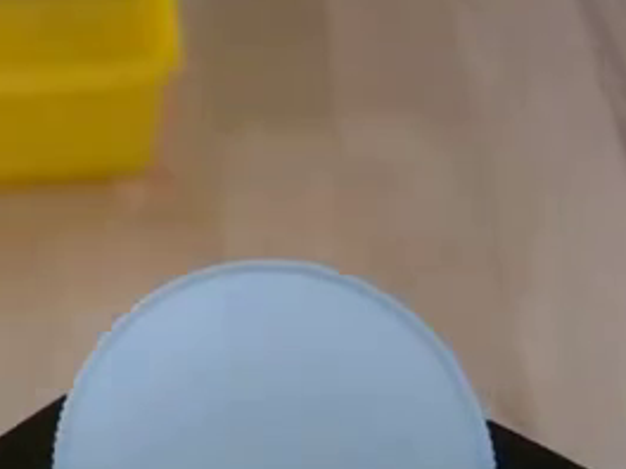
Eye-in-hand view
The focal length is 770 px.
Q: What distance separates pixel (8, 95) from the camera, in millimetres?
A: 202 millimetres
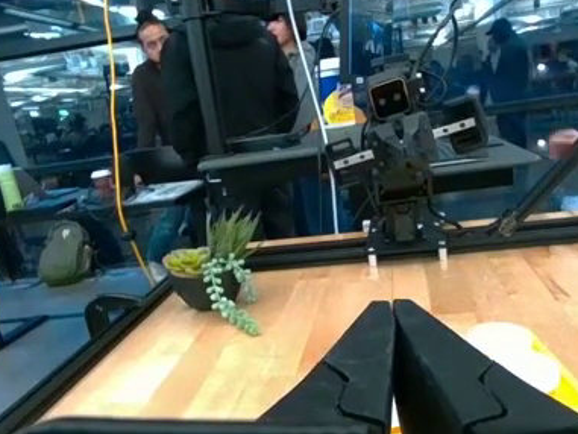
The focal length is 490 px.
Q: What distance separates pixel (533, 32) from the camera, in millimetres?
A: 2968 millimetres
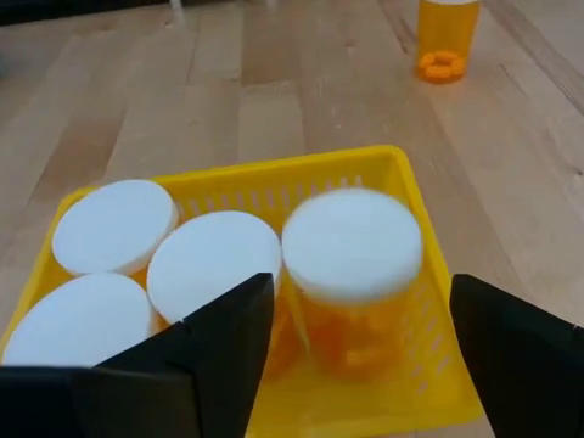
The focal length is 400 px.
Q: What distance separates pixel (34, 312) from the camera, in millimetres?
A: 128 millimetres
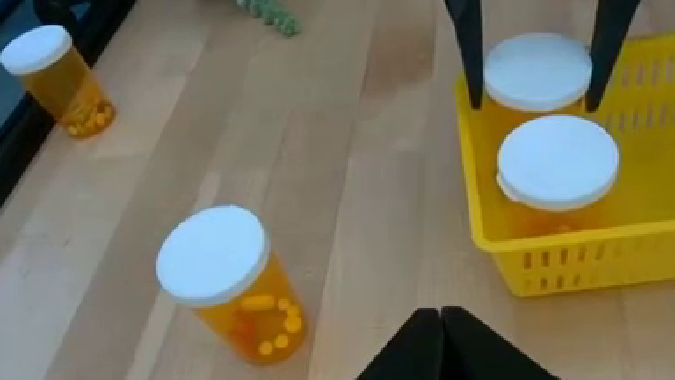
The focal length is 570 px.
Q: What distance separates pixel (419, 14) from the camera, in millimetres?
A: 433 millimetres
